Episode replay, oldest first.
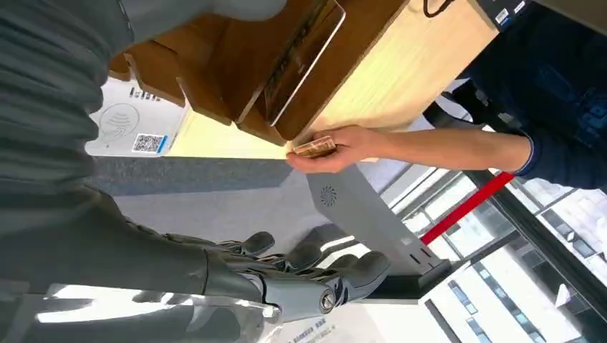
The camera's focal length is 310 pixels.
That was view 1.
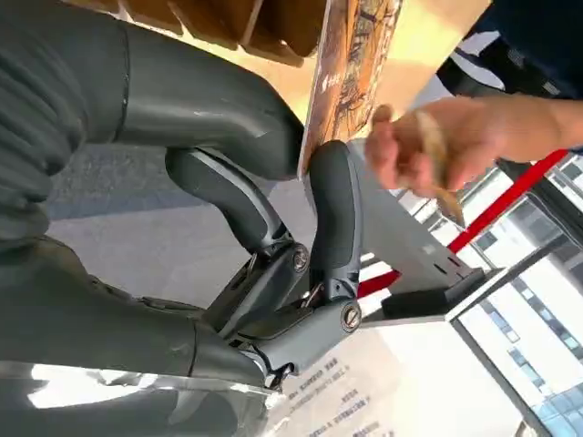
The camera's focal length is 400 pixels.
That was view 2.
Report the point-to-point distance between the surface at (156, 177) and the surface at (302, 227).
1.43 m
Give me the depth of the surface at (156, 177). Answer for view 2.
1.64 m
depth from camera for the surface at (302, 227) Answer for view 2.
2.90 m
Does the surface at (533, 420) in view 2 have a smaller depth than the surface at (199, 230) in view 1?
No
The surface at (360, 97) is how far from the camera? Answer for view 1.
0.43 m
